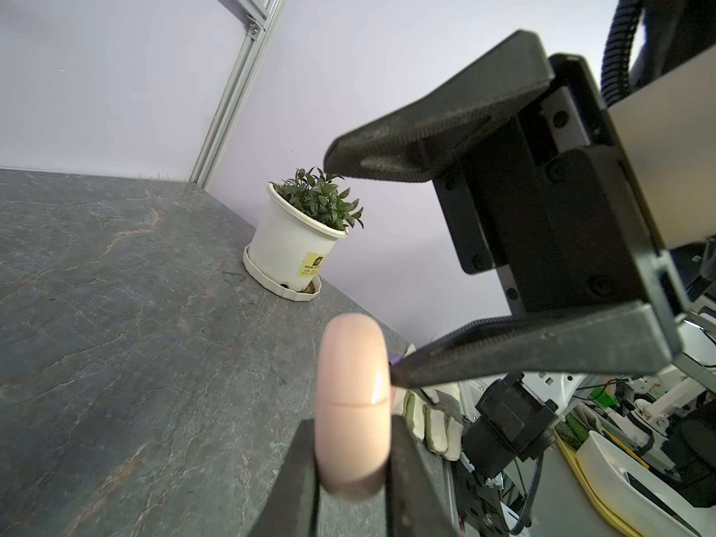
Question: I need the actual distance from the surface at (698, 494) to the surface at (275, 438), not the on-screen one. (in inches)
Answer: 72.7

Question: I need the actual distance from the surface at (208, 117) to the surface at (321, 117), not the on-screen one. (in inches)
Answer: 10.8

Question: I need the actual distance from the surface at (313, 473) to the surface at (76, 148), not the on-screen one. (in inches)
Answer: 25.5

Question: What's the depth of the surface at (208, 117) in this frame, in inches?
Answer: 27.8

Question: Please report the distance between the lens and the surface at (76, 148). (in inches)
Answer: 18.6

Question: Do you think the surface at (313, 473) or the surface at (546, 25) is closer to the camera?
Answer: surface at (313, 473)

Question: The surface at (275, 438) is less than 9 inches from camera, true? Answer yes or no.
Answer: no

